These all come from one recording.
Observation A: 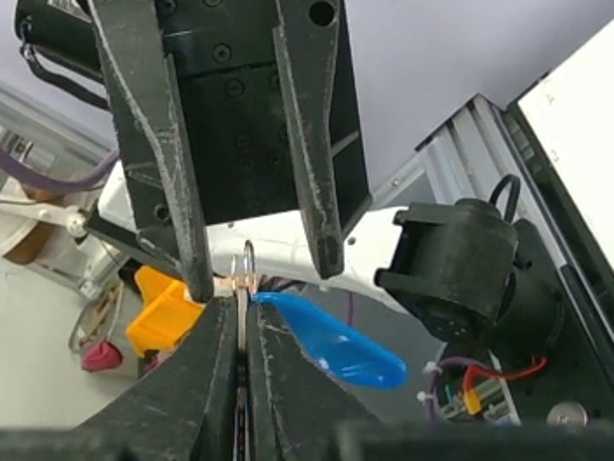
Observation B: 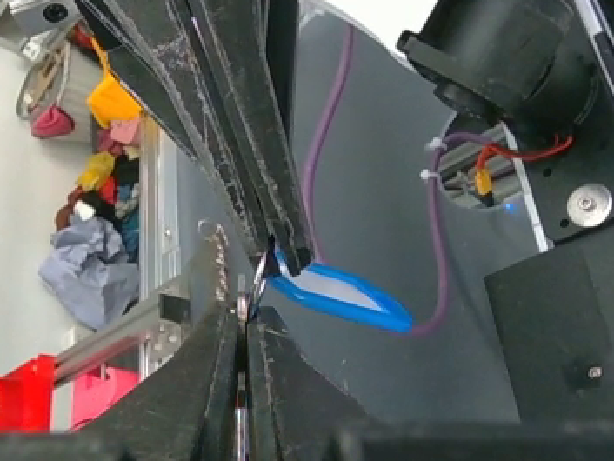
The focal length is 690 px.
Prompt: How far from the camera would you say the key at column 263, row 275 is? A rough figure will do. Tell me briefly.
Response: About 13 cm.

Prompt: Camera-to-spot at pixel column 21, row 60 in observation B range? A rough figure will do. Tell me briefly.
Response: 270 cm from the camera.

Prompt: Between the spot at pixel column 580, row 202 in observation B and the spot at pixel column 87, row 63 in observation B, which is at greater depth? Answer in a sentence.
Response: The spot at pixel column 87, row 63 in observation B is farther.

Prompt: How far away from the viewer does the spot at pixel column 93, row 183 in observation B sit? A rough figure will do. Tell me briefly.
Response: Somewhere near 248 cm.

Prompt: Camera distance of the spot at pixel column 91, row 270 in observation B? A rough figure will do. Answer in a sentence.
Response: The camera is 233 cm from the spot at pixel column 91, row 270 in observation B.

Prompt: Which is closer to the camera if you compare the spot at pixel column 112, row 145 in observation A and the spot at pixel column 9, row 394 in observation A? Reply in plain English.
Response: Looks like the spot at pixel column 112, row 145 in observation A.

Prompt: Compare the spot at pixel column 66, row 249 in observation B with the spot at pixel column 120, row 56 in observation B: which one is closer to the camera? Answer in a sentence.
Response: The spot at pixel column 120, row 56 in observation B is the nearer one.

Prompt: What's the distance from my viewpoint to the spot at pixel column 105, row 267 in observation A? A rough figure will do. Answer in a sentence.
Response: That's 144 cm.

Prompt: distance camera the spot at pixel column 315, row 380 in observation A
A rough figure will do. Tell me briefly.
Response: 10 cm from the camera.

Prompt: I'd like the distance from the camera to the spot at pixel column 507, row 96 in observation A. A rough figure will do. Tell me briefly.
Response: Roughly 75 cm from the viewpoint.

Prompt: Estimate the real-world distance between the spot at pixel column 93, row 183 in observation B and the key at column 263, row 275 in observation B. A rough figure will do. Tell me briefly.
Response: approx 248 cm

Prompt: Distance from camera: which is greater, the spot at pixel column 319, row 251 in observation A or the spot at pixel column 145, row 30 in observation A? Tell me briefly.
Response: the spot at pixel column 145, row 30 in observation A

